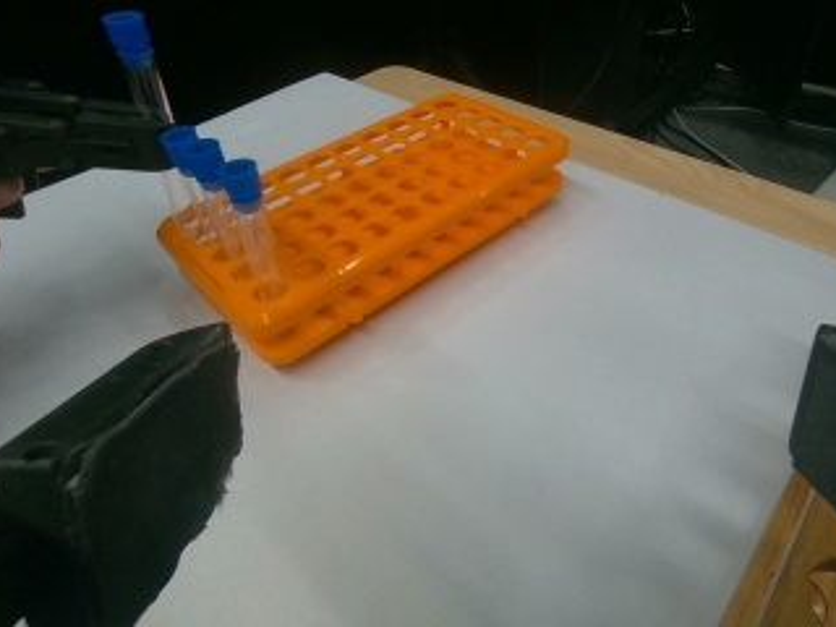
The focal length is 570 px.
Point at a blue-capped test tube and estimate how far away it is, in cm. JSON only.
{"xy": [239, 176], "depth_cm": 23.5}
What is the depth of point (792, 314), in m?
0.315
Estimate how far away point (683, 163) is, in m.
0.478
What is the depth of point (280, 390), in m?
0.299
